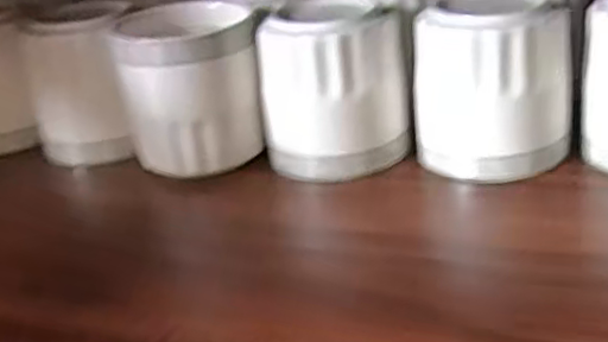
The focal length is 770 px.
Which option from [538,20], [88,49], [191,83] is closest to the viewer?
[538,20]

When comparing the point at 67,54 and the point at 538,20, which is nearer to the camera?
the point at 538,20

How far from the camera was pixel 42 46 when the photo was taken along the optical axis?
373 mm

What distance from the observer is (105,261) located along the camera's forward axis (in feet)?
1.089

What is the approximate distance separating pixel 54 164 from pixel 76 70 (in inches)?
2.24

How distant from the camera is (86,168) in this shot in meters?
0.400

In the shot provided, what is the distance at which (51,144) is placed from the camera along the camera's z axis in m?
0.394

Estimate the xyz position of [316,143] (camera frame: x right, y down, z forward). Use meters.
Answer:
(0.005, -0.012, 0.333)

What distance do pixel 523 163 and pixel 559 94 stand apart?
33 mm

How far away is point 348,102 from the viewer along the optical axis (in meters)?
0.323

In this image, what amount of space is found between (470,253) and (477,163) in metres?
0.038

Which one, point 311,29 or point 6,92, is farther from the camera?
point 6,92

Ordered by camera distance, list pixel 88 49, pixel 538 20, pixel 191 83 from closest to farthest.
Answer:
pixel 538 20 → pixel 191 83 → pixel 88 49

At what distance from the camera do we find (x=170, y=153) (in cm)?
34.7

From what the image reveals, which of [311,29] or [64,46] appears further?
[64,46]

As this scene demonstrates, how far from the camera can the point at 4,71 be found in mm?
386

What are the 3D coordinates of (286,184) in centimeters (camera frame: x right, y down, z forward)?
(-0.8, 0.6, 35.9)

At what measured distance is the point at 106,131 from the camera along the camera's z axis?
0.376m

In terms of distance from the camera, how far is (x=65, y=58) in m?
0.370

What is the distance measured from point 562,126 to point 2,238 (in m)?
0.246

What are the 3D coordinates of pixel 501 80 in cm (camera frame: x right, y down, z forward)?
(7.7, -3.6, 29.8)

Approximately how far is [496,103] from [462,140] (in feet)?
0.086

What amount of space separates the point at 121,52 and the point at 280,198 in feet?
0.314
